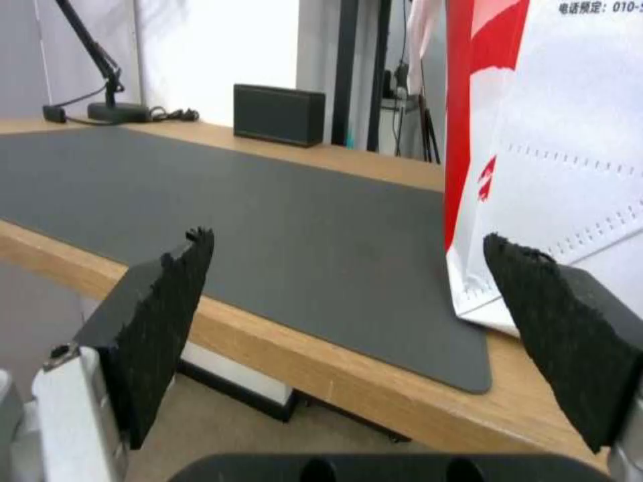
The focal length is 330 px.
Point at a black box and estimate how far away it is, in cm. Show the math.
Position in the image: (273, 114)
Endpoints: (234, 110), (323, 120)
Size in the image = sqrt((323 - 234)^2 + (120 - 110)^2) = 90 px
Real size ≈ 22.4 cm
Depth = focal length * real size / size in the image = 330 * 22.4 / 90 = 82.1 cm
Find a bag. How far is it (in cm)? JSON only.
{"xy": [546, 74], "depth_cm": 19.9}
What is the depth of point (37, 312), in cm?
109.4
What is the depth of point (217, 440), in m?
1.155
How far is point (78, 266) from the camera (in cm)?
30.5
